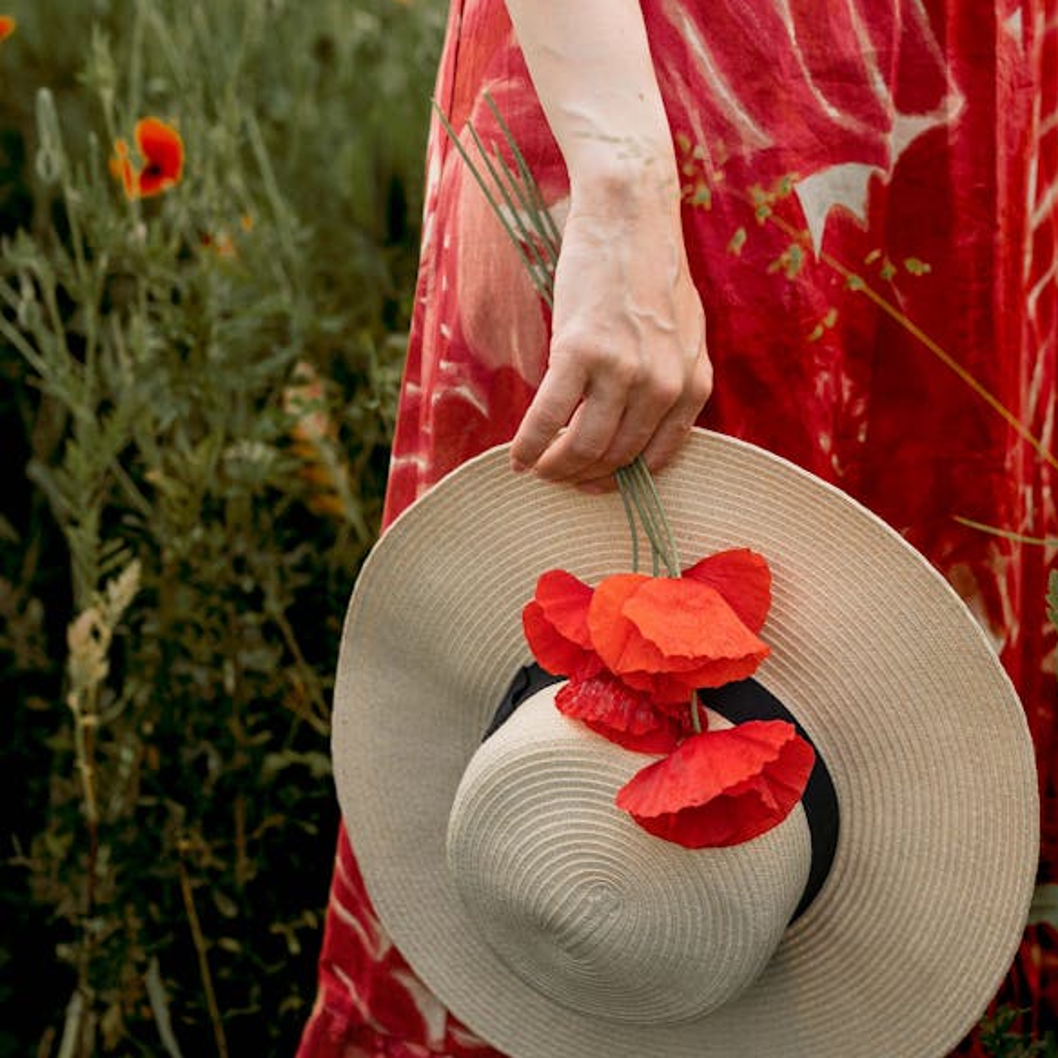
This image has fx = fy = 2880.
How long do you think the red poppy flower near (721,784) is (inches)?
3.7 in.
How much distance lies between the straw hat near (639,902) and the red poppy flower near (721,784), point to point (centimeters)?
7.9 cm.
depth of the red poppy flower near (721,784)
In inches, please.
54.1 in.
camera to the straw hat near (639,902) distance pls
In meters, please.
1.407 m.
